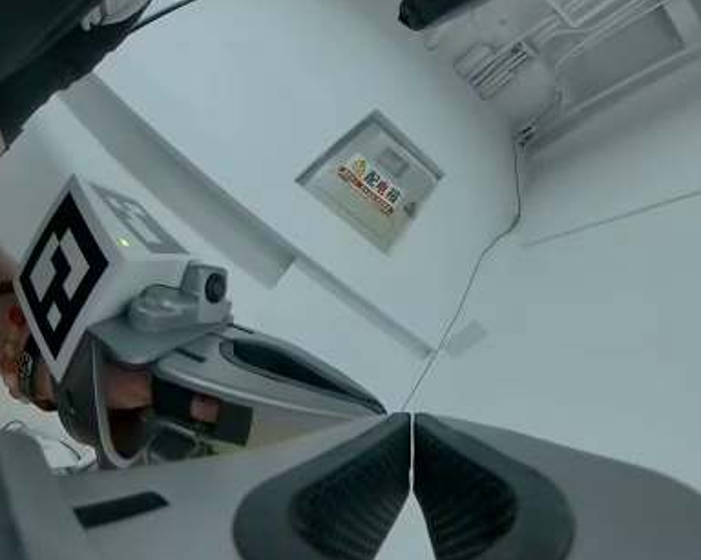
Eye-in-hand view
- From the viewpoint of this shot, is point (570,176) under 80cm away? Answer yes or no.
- No.
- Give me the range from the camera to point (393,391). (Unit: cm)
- 105.1cm.
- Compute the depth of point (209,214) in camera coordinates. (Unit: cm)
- 103.8cm.
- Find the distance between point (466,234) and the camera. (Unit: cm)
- 122.5cm.
